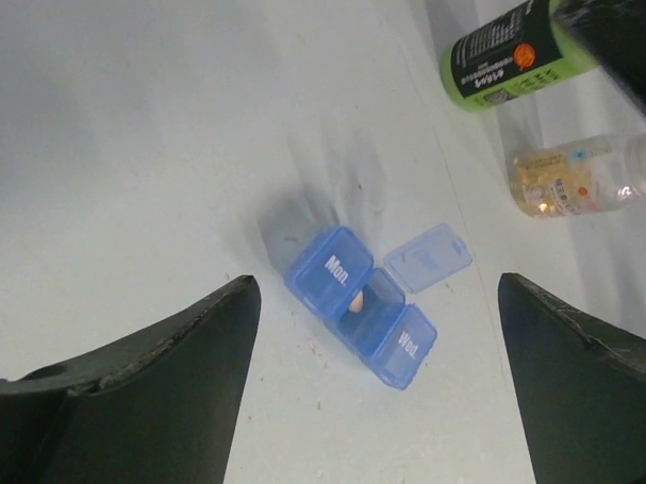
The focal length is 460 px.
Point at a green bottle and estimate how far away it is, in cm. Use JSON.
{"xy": [519, 53], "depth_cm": 25.3}
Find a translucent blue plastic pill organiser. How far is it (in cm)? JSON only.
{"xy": [350, 291], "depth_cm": 22.0}
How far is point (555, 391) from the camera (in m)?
0.10
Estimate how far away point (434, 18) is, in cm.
30.1
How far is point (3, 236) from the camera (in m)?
0.16
